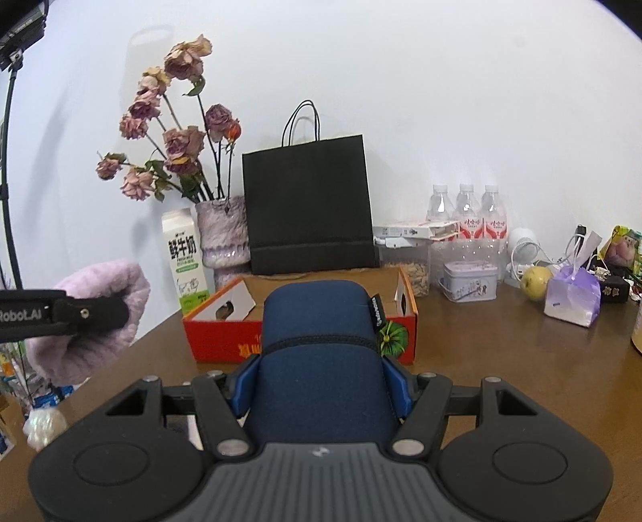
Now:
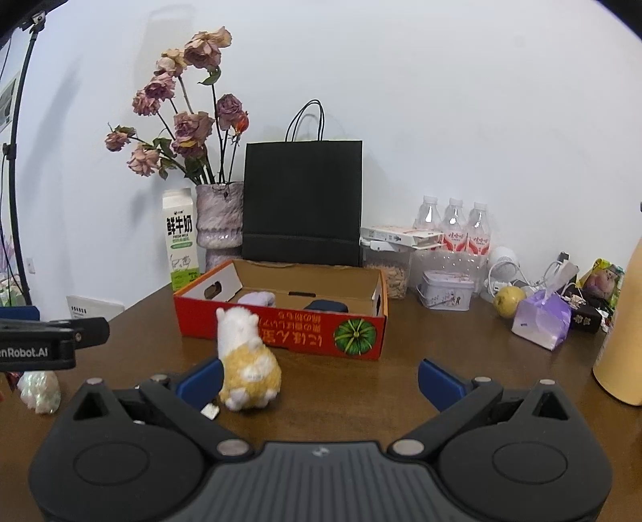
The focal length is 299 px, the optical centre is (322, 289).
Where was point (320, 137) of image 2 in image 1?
[317, 138]
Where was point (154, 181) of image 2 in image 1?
[152, 206]
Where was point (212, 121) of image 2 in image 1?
[202, 134]
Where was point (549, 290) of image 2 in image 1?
[577, 265]
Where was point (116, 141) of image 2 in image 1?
[108, 168]
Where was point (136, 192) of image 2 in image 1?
[135, 219]
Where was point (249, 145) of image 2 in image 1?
[245, 156]
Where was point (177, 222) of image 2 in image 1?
[179, 244]
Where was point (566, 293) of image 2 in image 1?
[591, 266]
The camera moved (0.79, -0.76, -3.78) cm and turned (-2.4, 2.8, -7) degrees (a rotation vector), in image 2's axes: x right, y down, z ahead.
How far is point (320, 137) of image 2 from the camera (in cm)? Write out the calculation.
In image 1: (317, 138)
Lens distortion: too large to triangulate
Depth by eye ≈ 63.0 cm
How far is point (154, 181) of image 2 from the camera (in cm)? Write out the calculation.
In image 1: (152, 206)
Lens distortion: too large to triangulate
Depth by eye ≈ 73.4 cm
